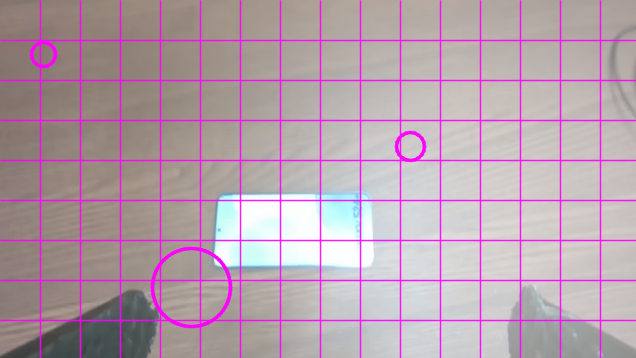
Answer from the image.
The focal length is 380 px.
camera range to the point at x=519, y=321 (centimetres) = 9.4
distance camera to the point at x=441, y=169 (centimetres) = 40.9
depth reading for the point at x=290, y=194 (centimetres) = 40.4
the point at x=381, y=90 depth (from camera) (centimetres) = 43.8
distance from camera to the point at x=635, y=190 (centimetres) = 39.6
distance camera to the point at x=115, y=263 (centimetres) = 38.9
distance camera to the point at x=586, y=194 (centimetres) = 39.7
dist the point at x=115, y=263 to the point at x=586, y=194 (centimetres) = 50.0
